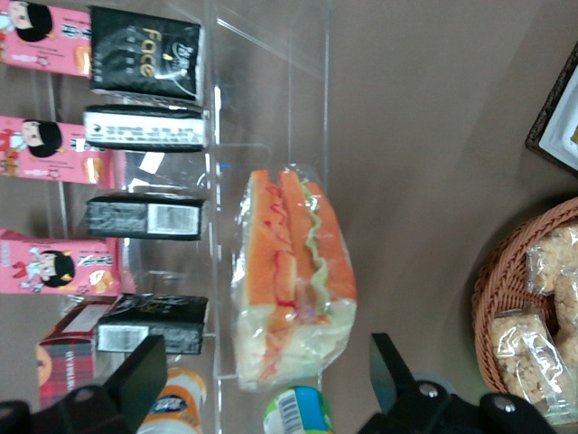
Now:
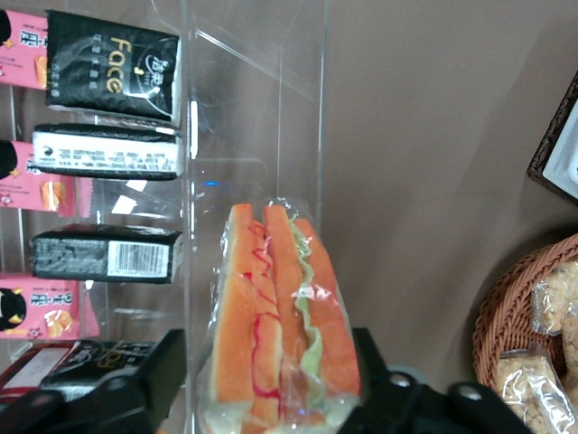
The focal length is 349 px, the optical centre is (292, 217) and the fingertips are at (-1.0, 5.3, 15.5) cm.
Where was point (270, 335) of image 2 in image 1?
[286, 264]
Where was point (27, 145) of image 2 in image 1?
[70, 125]
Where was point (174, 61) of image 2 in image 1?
[197, 47]
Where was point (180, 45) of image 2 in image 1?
[202, 33]
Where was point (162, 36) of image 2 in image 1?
[186, 25]
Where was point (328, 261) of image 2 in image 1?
[333, 215]
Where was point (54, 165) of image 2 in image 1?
[102, 139]
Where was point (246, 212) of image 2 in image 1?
[263, 177]
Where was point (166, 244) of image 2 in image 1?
[196, 206]
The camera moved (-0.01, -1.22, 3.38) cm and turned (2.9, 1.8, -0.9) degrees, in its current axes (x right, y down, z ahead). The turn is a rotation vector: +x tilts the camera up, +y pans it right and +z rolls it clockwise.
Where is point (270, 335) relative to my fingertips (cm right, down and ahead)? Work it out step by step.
Same point in image 1: (286, 264)
Lens distortion: small
Without the rotation = (286, 264) rotated by (-2.9, -1.8, 0.9) degrees = (274, 282)
Shift in y = 282 - 335 = -53 px
Pixels from centre = 282 - 217 = 65 px
Depth = (focal length * move down - pixels from centre * move ahead) / shift = (349 * (-1.22) - 65 * 3.38) / (-53) = (-425.78 - 219.7) / (-53) = -645.48 / (-53) = 12.2 cm
Right of the camera = (x - centre x) * depth / focal length = (270 - 292) * 12.2 / 349 = -0.8 cm
Down from the camera = (y - centre y) * depth / focal length = (335 - 217) * 12.2 / 349 = 4.1 cm
Offset = (right, down, depth) - fingertips = (-0.8, 4.1, 12.2) - (-1.0, 5.3, 15.5) = (0.2, -1.2, -3.3) cm
If I closed now, would that point be between the fingertips? maybe
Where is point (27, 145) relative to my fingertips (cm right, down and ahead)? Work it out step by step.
Same point in image 1: (70, 125)
Lens distortion: small
Without the rotation = (70, 125) rotated by (-2.9, -1.8, 0.9) degrees = (59, 138)
Shift in x = 59 - 27 = 32 px
Pixels from centre = 59 - 292 = -233 px
Depth = (focal length * move right - pixels from centre * move ahead) / shift = (349 * (-0.01) - (-233) * 3.38) / 32 = (-3.49 - (-787.54)) / 32 = 784.05 / 32 = 24.5 cm
Right of the camera: about -18.9 cm
Down from the camera: about -5.1 cm
Offset = (right, down, depth) - fingertips = (-18.9, -5.1, 24.5) - (-1.0, 5.3, 15.5) = (-17.9, -10.4, 9.0) cm
If I closed now, would that point be between the fingertips? no
